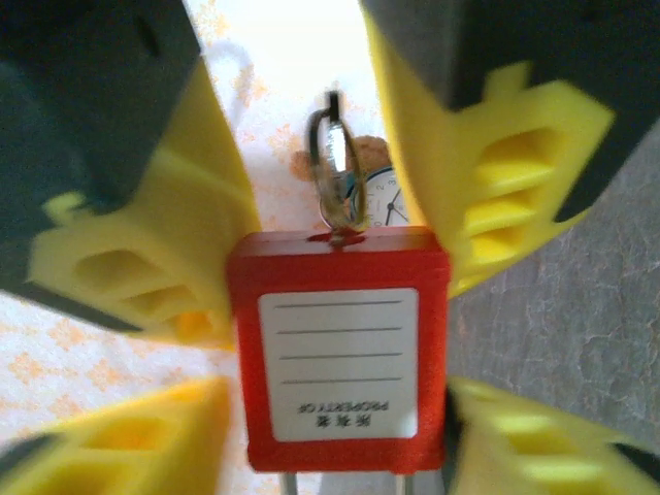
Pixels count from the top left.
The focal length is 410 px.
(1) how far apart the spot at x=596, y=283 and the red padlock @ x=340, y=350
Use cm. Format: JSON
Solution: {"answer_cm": 18.2}
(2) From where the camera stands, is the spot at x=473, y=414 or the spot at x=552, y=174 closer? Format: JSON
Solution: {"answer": "spot at x=552, y=174"}
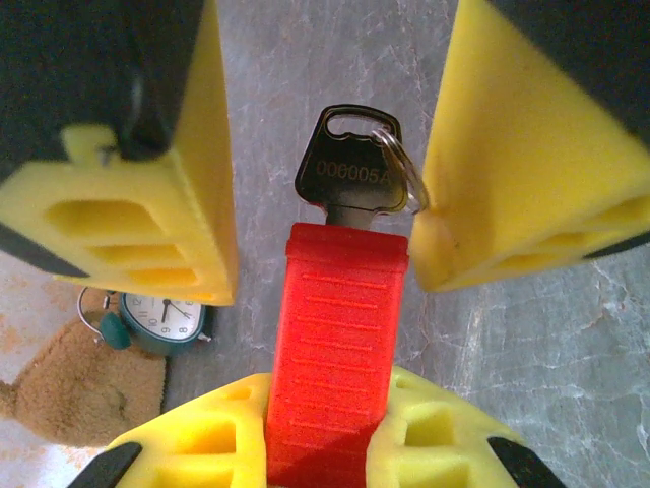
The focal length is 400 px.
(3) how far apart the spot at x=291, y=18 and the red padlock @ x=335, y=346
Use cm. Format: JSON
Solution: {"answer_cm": 40.1}
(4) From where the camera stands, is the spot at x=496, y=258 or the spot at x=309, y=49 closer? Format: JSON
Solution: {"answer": "spot at x=496, y=258"}
